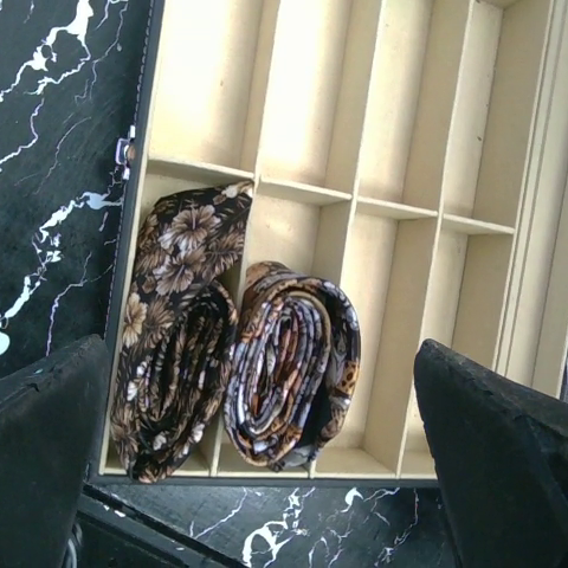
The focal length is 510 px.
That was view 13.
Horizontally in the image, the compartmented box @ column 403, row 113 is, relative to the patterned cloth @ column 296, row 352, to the right.
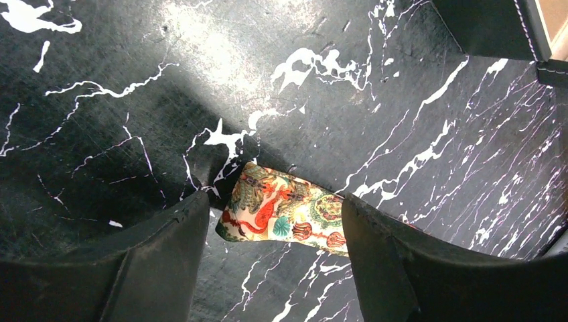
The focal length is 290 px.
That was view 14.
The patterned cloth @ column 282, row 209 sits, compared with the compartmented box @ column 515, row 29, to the left in the photo.
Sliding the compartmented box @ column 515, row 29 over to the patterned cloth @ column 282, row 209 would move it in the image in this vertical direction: down.
